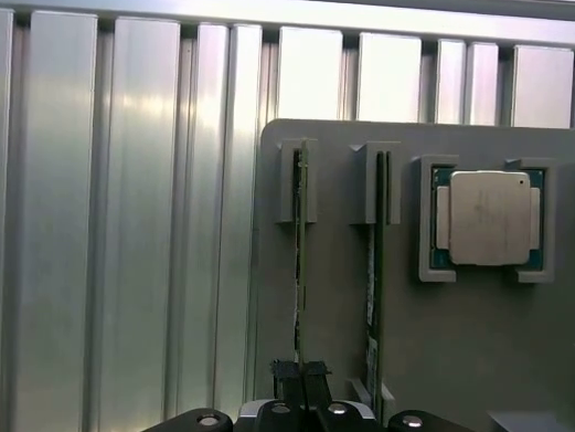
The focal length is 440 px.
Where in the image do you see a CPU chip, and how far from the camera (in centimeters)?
(487, 217), 19.8 centimeters

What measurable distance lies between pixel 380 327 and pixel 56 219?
159 mm

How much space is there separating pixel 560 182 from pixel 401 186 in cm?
8.1

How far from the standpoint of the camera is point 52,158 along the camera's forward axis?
20.7 centimetres

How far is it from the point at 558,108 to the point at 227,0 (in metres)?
0.175

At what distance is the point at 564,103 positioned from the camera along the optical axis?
8.84 inches

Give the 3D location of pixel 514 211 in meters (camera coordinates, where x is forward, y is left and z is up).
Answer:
(0.199, -0.104, 0.002)

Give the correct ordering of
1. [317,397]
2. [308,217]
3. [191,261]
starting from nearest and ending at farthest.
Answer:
[317,397] → [308,217] → [191,261]

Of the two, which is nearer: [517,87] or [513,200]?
[513,200]

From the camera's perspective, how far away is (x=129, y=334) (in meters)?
0.207

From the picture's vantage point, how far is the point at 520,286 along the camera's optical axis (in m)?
0.212

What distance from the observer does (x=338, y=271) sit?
206 mm

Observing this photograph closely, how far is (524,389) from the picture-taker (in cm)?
21.1

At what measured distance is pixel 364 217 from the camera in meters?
0.188

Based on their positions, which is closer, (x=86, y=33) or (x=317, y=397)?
(x=317, y=397)

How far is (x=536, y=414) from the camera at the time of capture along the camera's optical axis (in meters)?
0.211

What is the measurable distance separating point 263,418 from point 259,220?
119 mm

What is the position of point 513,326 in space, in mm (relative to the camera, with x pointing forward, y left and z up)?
(211, -111, -54)

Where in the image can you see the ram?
(301, 245)

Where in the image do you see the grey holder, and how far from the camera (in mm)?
(448,334), 208 mm
